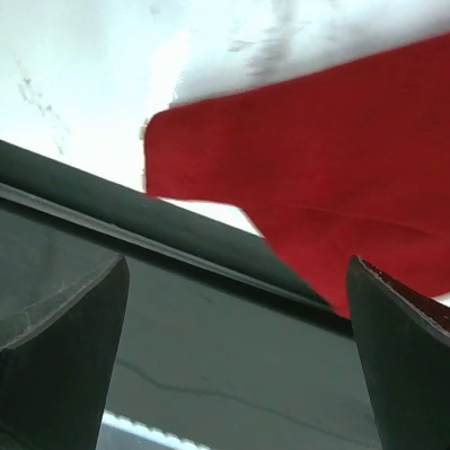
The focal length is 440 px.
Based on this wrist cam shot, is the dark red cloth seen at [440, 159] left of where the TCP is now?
No
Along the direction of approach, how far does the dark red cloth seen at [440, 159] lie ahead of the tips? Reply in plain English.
Measured along the approach axis, the fingertips are short of the dark red cloth seen at [440, 159] by 5 centimetres.
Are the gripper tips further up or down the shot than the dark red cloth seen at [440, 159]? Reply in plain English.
The gripper tips are further down in the shot.
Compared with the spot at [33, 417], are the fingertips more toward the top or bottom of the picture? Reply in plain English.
The fingertips are nearer the top of the picture than the spot at [33, 417].
